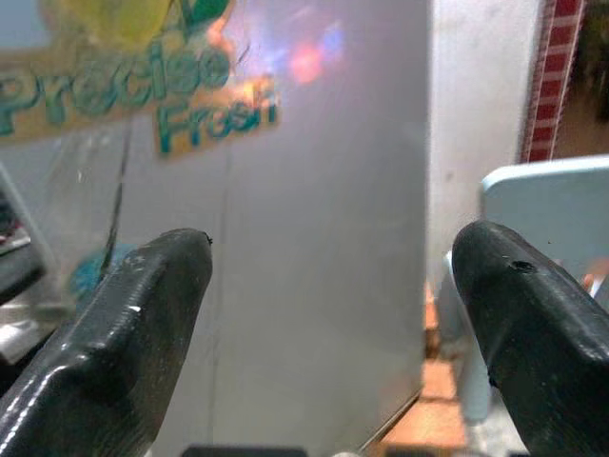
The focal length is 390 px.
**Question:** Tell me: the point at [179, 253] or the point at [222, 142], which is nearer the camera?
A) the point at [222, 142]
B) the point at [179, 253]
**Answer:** B

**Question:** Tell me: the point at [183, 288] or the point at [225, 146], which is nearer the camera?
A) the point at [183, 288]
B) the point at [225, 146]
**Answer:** A

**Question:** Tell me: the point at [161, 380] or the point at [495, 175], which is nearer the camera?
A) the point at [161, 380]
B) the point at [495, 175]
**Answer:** A

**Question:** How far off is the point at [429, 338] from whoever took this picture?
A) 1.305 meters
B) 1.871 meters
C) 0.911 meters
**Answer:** C

